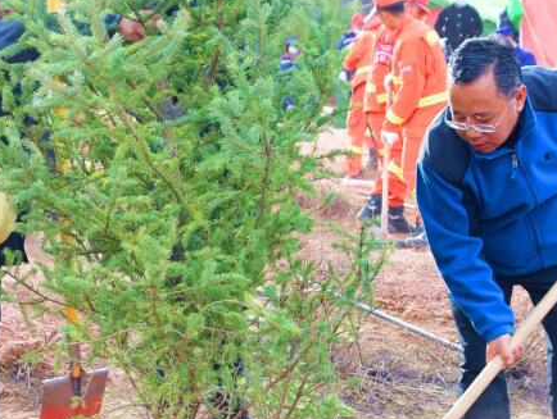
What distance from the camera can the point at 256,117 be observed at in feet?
8.16

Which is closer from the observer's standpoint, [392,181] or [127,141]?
[127,141]

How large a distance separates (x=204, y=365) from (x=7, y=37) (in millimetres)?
1184

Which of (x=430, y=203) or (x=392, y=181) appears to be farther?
(x=392, y=181)

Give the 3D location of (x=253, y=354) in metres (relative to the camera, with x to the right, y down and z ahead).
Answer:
(-0.07, 0.42, 2.78)

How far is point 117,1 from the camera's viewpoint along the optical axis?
8.66 ft

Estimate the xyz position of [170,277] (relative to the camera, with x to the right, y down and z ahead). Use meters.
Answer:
(-0.31, 0.19, 2.74)

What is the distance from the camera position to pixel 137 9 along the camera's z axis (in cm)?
284

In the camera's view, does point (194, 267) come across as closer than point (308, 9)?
Yes

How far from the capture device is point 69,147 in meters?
2.92

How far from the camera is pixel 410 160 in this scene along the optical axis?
861cm

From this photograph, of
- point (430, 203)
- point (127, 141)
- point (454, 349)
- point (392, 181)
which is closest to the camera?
point (127, 141)

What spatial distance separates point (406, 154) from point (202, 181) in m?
6.02

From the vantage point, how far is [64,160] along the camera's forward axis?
3000 mm

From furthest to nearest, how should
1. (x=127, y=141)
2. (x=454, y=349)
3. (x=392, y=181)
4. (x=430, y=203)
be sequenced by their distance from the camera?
(x=392, y=181), (x=454, y=349), (x=430, y=203), (x=127, y=141)

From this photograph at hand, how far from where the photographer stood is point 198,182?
108 inches

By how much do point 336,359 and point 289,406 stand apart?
1953 mm

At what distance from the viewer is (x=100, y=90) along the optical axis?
271 centimetres

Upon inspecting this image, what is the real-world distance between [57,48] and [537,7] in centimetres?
1225

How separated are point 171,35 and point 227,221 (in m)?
0.58

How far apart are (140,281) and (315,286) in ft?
2.39

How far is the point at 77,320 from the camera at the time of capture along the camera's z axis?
2851mm

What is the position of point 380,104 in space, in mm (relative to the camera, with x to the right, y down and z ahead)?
(1070, -1104, 10109)
